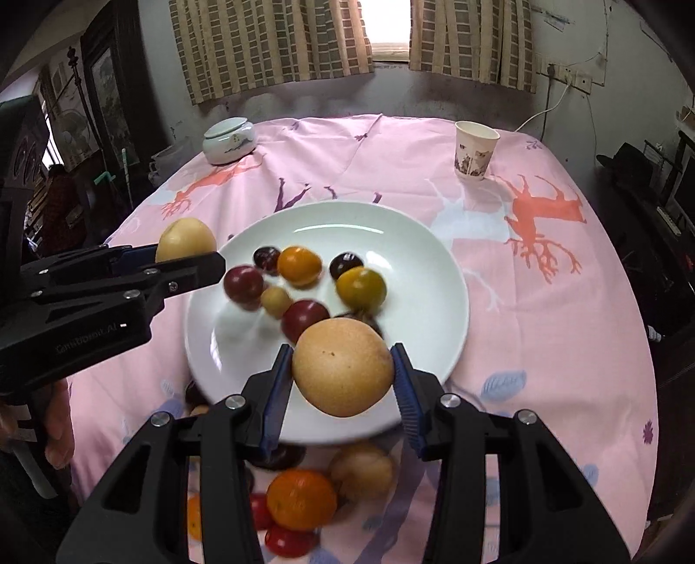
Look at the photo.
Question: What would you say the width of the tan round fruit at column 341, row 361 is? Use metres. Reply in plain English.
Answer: A grasp on the tan round fruit at column 341, row 361 requires a jaw opening of about 0.041 m.

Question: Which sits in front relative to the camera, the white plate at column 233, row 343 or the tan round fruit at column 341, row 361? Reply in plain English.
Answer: Checking the white plate at column 233, row 343 against the tan round fruit at column 341, row 361, the one with less depth is the tan round fruit.

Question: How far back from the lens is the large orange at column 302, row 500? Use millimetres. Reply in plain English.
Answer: Along the camera's viewing axis, the large orange at column 302, row 500 is 118 mm out.

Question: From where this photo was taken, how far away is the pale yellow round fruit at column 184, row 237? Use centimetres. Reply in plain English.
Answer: The z-distance from the camera to the pale yellow round fruit at column 184, row 237 is 12.7 cm.

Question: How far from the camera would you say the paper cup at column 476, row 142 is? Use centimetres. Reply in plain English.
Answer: The paper cup at column 476, row 142 is at a depth of 31.2 cm.

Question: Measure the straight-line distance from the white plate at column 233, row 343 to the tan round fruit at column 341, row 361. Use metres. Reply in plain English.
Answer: The straight-line distance between the white plate at column 233, row 343 and the tan round fruit at column 341, row 361 is 0.165 m.

